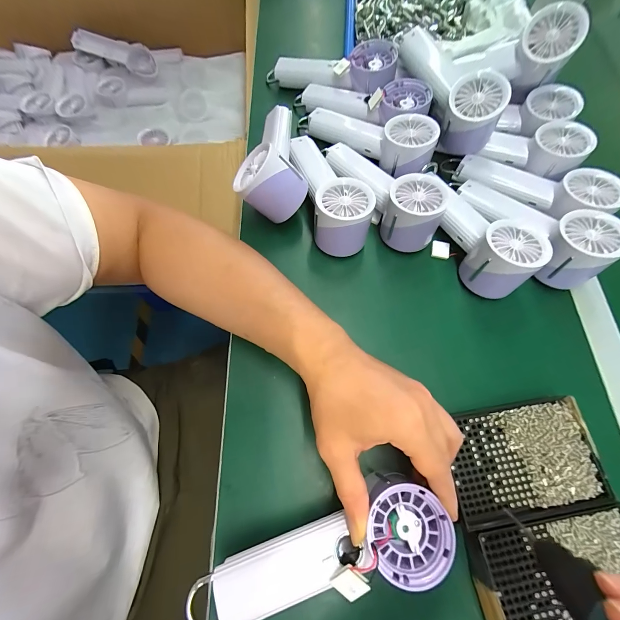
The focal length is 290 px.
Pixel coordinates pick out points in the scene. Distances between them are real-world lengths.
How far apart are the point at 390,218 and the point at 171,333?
103.2cm

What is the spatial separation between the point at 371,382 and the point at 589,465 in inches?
8.95

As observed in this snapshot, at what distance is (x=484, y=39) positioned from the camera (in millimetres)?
387

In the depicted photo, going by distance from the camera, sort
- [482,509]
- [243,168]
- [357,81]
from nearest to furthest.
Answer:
[482,509] → [243,168] → [357,81]

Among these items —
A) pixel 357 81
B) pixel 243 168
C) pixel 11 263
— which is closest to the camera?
pixel 11 263

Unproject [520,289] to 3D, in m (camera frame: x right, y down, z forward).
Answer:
(0.242, -0.023, 0.328)

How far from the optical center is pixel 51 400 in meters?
0.243

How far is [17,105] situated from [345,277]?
2.477 feet

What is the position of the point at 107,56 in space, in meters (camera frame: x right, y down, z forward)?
(-0.445, -0.555, 0.626)

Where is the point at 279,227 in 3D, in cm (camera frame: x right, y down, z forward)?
(-3.7, -9.9, 34.4)

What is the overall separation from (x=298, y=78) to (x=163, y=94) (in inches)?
14.00

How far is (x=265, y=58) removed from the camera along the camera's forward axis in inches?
23.20

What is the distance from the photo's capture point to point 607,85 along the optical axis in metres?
0.593

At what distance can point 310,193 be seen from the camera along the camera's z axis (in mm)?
335

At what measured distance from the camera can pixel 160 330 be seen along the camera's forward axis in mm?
1105

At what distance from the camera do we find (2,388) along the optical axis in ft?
0.655

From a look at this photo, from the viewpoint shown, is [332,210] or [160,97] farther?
[160,97]

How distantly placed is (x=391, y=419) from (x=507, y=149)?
15.57 inches

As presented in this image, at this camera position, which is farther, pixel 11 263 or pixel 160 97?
pixel 160 97

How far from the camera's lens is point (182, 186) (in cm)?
45.1

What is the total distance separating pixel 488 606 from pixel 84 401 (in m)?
0.375

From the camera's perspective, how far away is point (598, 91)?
1.973ft

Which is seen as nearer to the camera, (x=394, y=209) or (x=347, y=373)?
(x=347, y=373)
